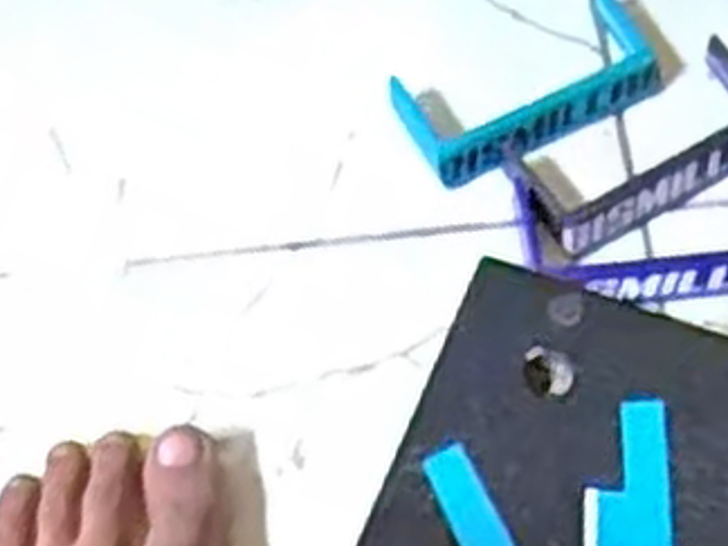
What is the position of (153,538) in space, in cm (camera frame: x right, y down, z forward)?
(-7.0, 8.9, 53.6)

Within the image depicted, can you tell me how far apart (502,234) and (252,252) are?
0.098 meters

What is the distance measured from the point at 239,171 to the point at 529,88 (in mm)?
123

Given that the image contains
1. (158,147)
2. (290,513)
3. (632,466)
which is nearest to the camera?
(632,466)

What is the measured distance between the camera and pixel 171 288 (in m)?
0.614

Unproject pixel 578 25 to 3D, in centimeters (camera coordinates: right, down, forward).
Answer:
(9.1, -10.5, 65.9)

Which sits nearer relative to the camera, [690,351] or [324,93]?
[690,351]

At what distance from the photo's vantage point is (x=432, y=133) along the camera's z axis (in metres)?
0.629

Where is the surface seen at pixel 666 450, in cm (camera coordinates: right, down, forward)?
(8.3, 4.9, 42.7)

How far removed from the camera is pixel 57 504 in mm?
552

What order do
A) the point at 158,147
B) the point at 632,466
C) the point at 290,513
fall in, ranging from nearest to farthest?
1. the point at 632,466
2. the point at 290,513
3. the point at 158,147

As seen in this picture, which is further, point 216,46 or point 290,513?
point 216,46

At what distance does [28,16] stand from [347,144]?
0.154 m

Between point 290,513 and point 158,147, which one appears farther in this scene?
point 158,147

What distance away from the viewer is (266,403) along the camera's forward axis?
58.7cm

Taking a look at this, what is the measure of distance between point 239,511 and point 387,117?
173 millimetres

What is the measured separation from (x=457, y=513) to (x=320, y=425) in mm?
167

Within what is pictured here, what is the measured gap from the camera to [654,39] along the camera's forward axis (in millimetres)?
655

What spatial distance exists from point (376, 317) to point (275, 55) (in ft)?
0.431

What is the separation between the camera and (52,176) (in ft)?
2.097

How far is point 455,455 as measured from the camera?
0.430 meters

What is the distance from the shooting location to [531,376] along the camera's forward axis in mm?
442

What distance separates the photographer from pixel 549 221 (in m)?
0.610
